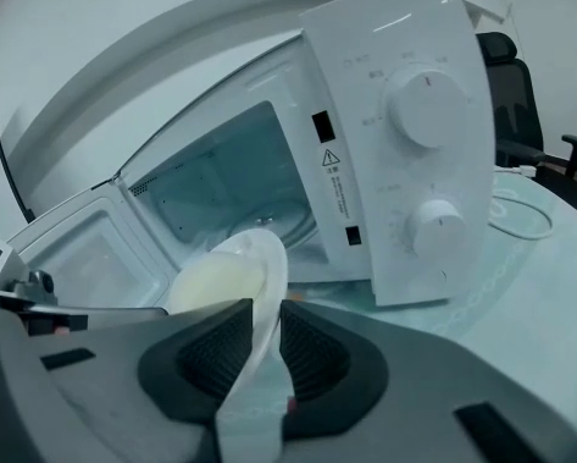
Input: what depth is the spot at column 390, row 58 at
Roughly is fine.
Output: 6 cm
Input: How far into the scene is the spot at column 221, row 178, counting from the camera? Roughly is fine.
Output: 46 cm
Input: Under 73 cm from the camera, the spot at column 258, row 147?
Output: Yep
